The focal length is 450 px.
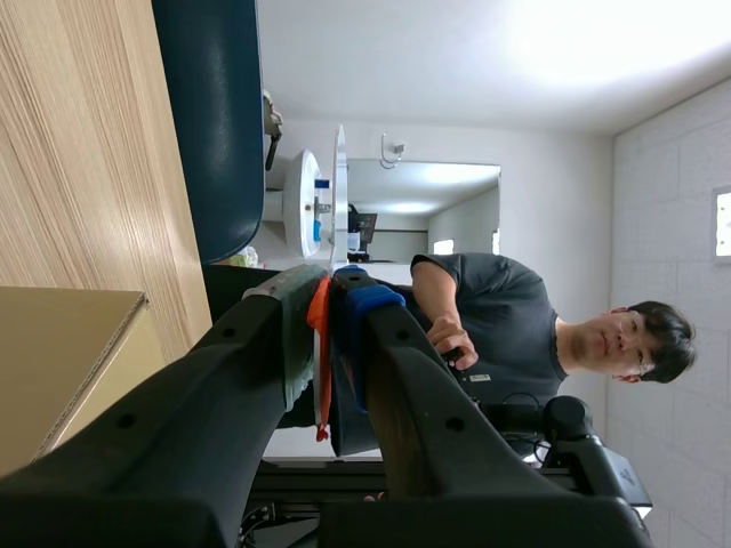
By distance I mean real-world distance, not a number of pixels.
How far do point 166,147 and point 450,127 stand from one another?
7.788ft

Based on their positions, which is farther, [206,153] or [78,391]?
[206,153]

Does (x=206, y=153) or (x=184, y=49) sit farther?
(x=206, y=153)

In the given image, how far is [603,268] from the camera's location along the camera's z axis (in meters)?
2.675

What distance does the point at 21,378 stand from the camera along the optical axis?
5.28 inches

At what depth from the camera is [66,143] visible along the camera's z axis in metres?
0.281

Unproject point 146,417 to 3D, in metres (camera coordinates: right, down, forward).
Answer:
(-0.032, 0.021, 0.062)

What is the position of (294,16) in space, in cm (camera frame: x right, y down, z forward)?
(-28.3, -92.0, 159.9)

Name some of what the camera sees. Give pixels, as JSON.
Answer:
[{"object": "white disc paddle", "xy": [338, 194]}]

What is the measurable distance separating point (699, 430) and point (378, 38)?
7.331ft

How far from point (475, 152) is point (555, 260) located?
80.2cm

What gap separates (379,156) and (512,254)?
966 mm

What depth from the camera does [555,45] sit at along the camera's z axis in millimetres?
1727

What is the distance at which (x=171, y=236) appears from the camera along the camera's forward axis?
18.03 inches

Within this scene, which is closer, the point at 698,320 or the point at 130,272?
the point at 130,272

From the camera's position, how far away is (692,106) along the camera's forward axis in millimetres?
2099

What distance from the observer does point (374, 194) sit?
115.25 inches

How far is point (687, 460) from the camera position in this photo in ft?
6.869
